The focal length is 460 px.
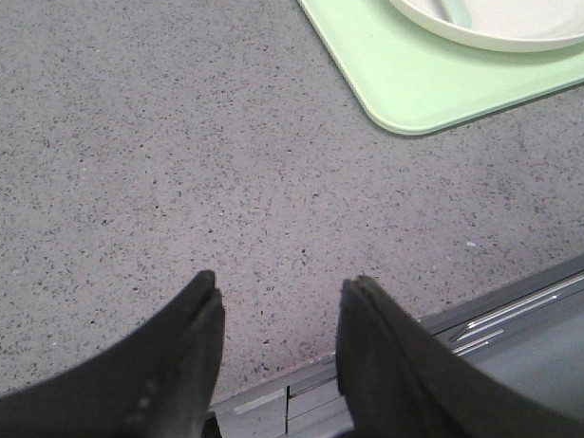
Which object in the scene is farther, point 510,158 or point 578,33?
point 578,33

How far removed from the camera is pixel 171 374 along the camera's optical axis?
0.077m

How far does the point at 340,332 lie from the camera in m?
0.123

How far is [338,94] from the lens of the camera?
0.349 m

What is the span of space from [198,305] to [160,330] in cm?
1.2

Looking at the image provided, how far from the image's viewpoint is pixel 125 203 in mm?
304

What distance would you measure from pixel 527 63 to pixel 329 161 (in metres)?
0.182

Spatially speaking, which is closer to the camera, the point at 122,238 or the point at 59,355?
the point at 59,355

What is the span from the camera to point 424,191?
0.309 m

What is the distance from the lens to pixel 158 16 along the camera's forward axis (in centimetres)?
39.1

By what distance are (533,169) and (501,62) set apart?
0.100 meters

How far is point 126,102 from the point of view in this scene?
1.131 ft

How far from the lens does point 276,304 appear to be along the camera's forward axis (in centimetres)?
27.2

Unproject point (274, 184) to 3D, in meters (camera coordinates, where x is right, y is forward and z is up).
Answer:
(-0.011, 0.311, 0.023)

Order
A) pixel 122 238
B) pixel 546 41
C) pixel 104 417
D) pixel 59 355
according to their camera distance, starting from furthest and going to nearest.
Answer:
pixel 546 41 > pixel 122 238 > pixel 59 355 > pixel 104 417

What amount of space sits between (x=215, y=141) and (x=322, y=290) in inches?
5.19

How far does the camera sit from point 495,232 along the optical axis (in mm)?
294

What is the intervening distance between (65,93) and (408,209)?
0.873 ft

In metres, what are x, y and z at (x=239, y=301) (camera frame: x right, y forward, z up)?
(-0.030, 0.273, -0.048)

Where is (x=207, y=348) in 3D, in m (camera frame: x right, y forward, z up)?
(-0.018, 0.100, -0.027)

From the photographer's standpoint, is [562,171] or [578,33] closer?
[562,171]

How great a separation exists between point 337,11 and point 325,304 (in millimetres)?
255

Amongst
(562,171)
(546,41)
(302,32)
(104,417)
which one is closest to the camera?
(104,417)
